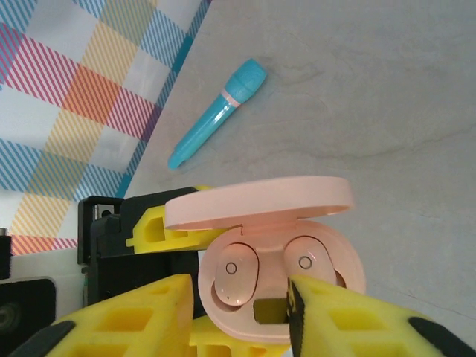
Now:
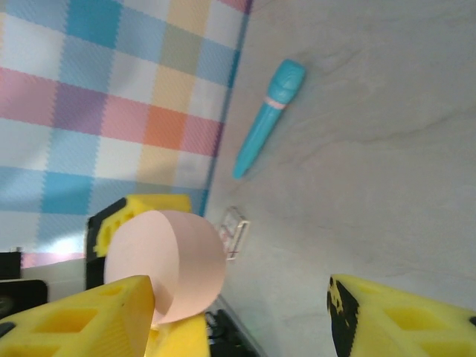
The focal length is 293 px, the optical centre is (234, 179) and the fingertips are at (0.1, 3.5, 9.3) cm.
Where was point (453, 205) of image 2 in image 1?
[389, 226]
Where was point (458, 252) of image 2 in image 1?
[386, 267]
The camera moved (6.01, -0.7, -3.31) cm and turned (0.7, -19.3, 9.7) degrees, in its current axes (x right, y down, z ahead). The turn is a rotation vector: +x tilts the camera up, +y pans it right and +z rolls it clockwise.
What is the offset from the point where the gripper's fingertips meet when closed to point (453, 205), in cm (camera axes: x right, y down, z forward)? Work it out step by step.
Match in image 1: (389, 226)
Lens distortion: small
Without the rotation = (389, 226) rotated by (-0.7, 19.3, -9.7) degrees = (559, 199)
Parallax in x = 559 − 453 = 106 px
Pixels from centre = 559 − 234 = 325 px
Depth = (focal length × move right − pixels from centre × move ahead) ÷ parallax = (293 × 6.01 − 325 × (-3.31)) ÷ 106 = (1760.93 − (-1075.75)) ÷ 106 = 2836.68 ÷ 106 = 26.8 cm
Right of the camera ≈ 20.3 cm
Down from the camera ≈ 2.4 cm
From the fingertips = (right, down, depth) − fingertips = (20.3, 2.4, 26.8) − (0.1, 3.5, 9.3) = (20.2, -1.1, 17.5) cm
Between the fingers? no
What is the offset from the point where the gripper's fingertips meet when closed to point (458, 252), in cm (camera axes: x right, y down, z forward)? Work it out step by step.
Match in image 1: (386, 267)
Lens distortion: small
Without the rotation = (386, 267) rotated by (-0.7, 19.3, -9.7) degrees = (565, 253)
Parallax in x = 565 − 458 = 107 px
Pixels from centre = 565 − 234 = 331 px
Depth = (focal length × move right − pixels from centre × move ahead) ÷ parallax = (293 × 6.01 − 331 × (-3.31)) ÷ 107 = (1760.93 − (-1095.61)) ÷ 107 = 2856.54 ÷ 107 = 26.7 cm
Right of the camera ≈ 20.7 cm
Down from the camera ≈ 6.7 cm
From the fingertips = (right, down, depth) − fingertips = (20.7, 6.7, 26.7) − (0.1, 3.5, 9.3) = (20.6, 3.2, 17.4) cm
Between the fingers? no
